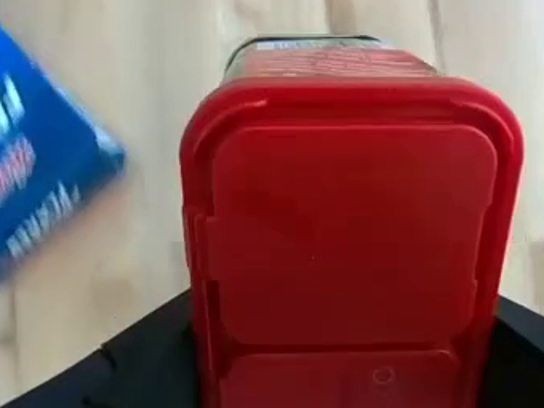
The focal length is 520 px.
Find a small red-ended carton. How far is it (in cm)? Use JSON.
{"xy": [354, 151], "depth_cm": 6.6}
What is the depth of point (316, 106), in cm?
6.4
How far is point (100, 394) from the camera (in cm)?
6.1
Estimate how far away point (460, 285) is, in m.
0.075
